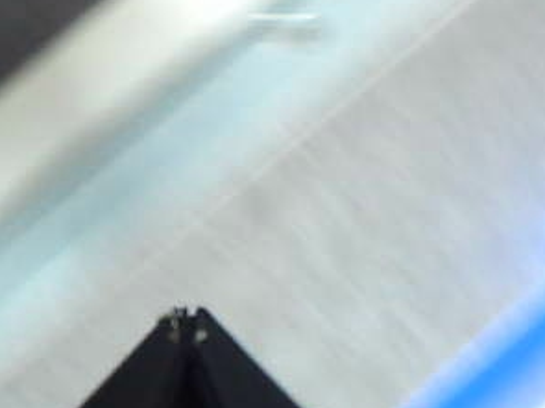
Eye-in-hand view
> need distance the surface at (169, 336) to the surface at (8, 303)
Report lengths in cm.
12.4 centimetres
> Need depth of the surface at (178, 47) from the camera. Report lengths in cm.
22.8 centimetres
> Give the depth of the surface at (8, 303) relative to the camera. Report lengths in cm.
22.7 centimetres
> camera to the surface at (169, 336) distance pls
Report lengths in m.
0.117 metres
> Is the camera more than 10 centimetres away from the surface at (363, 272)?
yep
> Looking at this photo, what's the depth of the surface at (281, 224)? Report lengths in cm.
24.4 centimetres
